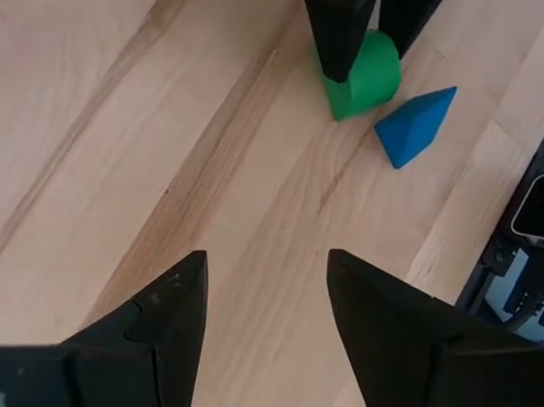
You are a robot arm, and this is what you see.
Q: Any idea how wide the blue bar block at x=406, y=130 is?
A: 1.0 inches
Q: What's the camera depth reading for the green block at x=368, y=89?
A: 6.7 inches
